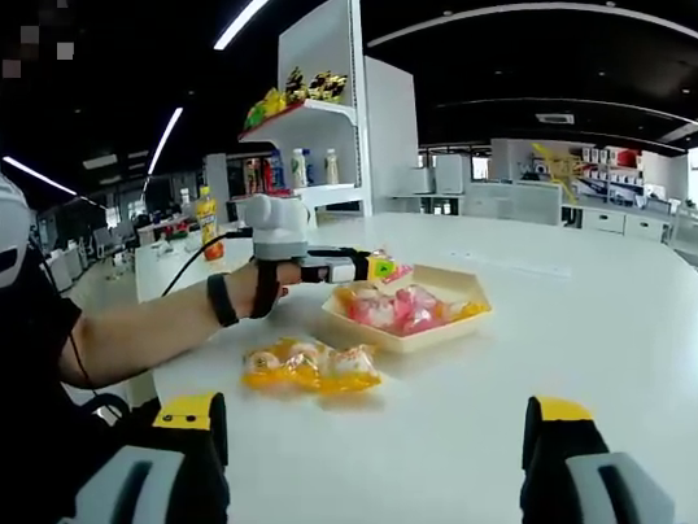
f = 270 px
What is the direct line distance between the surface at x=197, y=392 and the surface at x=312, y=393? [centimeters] 12.2 centimeters
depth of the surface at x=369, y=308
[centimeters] 29.1 centimeters
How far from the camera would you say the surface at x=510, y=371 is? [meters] 0.210 meters
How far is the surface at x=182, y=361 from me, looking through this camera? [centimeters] 27.6 centimeters
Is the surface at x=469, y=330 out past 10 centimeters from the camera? yes
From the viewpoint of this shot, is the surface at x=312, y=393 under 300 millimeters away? yes
